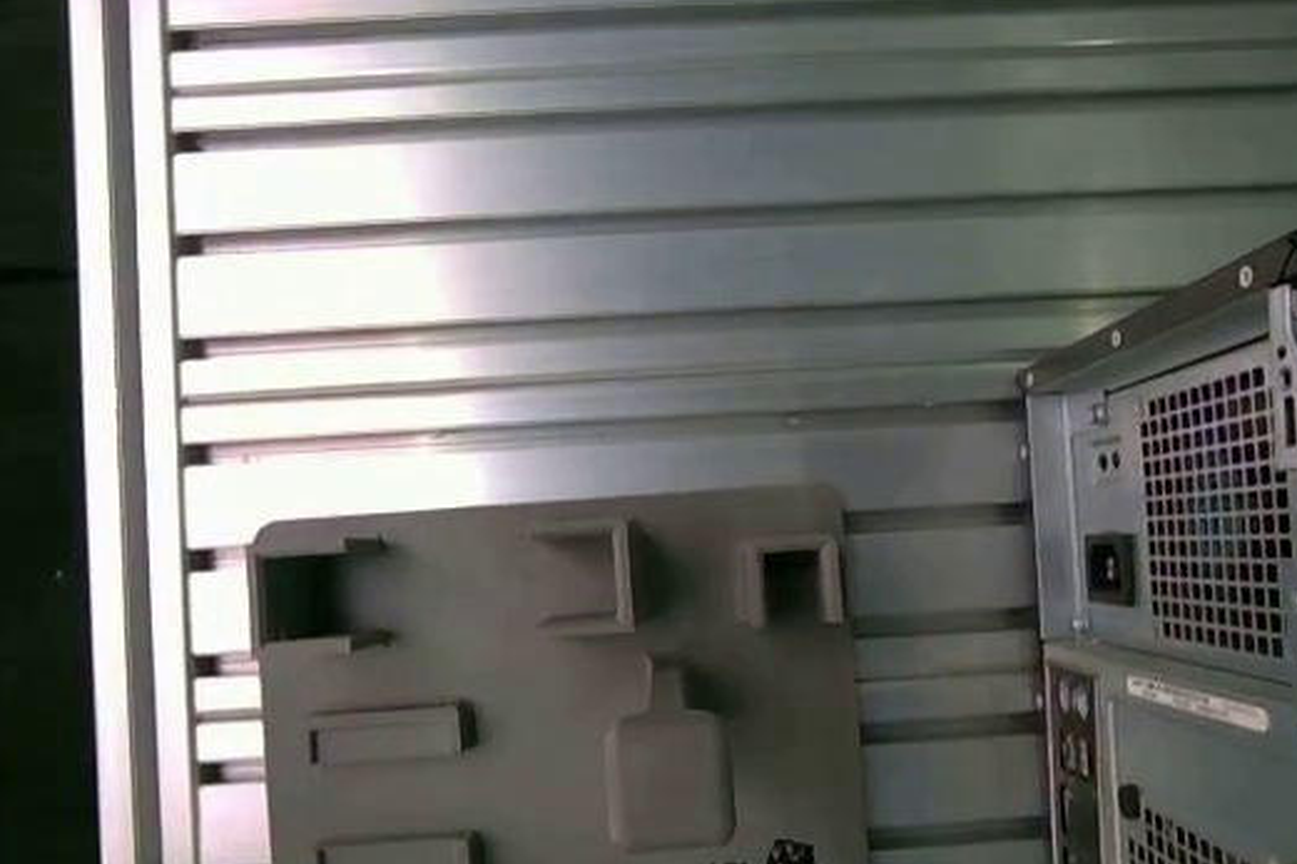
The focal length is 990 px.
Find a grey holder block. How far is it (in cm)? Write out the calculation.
Position in the image: (670, 770)
Edge pixels: (606, 759), (728, 751)
Span in the image = sqrt((728 - 606)^2 + (759 - 751)^2) = 122 px
Physical span: about 2.8 cm
Distance from the camera = focal length * physical span / span in the image = 990 * 2.8 / 122 = 22.7 cm
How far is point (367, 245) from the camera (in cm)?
37.2
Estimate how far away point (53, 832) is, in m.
1.138
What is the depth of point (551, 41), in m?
0.375
